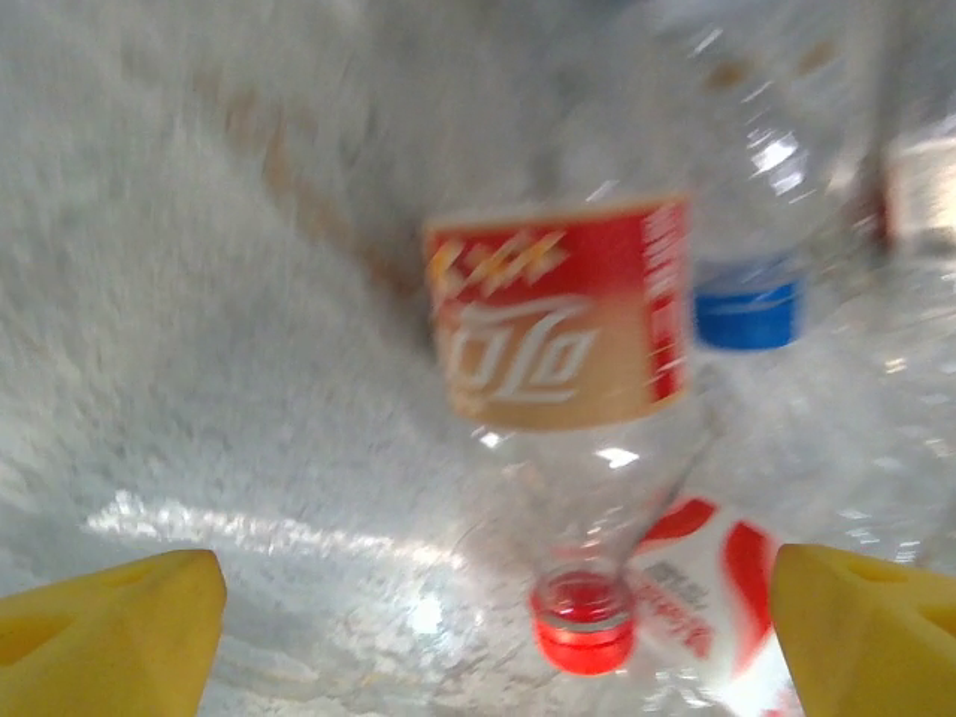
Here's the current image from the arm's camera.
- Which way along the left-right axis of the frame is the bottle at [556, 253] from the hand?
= right
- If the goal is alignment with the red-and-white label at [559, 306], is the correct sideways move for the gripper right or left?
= right
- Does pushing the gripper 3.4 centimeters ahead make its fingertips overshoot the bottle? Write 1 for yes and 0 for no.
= 0
